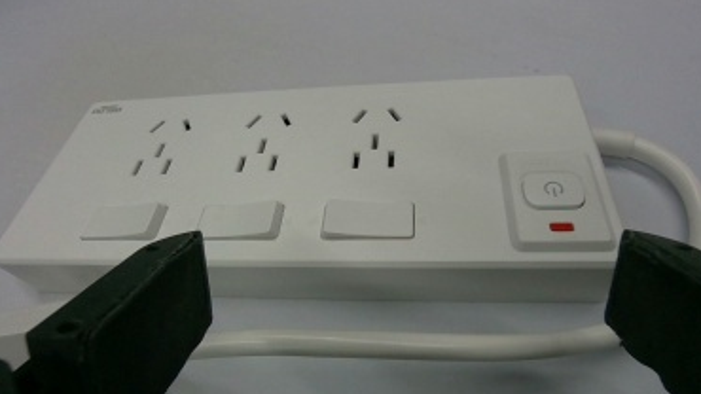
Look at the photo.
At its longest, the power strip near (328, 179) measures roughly 0.209 m.
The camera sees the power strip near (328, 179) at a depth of 0.145 m.
